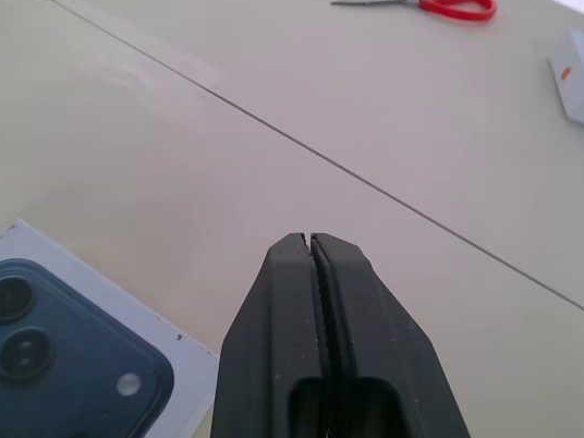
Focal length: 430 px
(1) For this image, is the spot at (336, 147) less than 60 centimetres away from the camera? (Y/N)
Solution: Y
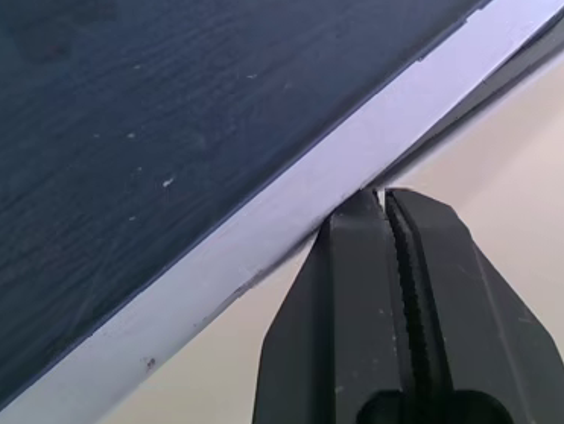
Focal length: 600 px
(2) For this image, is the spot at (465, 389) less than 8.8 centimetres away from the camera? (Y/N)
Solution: Y
